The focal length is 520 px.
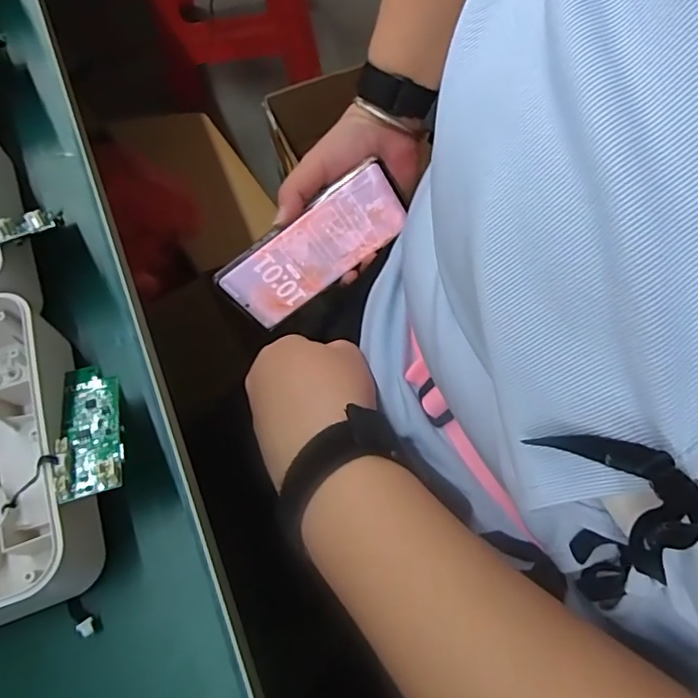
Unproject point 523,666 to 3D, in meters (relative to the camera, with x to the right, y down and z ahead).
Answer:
(0.059, 0.108, 0.177)

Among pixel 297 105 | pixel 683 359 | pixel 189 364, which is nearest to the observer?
pixel 683 359

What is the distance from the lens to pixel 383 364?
1.014 ft

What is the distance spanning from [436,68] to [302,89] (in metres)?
0.565

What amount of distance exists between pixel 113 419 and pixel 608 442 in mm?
186

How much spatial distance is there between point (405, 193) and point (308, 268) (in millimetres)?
100

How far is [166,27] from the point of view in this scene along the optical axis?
1.445 m

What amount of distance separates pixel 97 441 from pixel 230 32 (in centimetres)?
119.2

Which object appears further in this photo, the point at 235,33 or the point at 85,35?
the point at 85,35

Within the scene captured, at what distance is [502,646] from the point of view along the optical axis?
0.184 metres

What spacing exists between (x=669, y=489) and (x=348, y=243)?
0.325 metres

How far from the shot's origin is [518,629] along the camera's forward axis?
188 millimetres

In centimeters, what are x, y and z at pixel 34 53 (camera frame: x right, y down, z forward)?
(-21.6, -20.2, 35.6)

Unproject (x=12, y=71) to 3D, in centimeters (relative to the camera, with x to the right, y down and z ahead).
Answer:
(-22.2, -18.3, 34.3)

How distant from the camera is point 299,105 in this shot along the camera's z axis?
0.845 metres

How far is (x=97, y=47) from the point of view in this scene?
56.77 inches

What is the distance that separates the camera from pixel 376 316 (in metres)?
0.334

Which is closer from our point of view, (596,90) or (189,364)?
(596,90)

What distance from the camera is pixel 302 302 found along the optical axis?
45.1 cm

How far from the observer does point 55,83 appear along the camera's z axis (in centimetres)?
35.1

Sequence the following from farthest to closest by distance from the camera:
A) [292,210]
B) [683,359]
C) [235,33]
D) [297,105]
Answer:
[235,33] → [297,105] → [292,210] → [683,359]

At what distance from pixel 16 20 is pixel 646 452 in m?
0.466

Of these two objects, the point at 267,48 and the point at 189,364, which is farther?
the point at 267,48
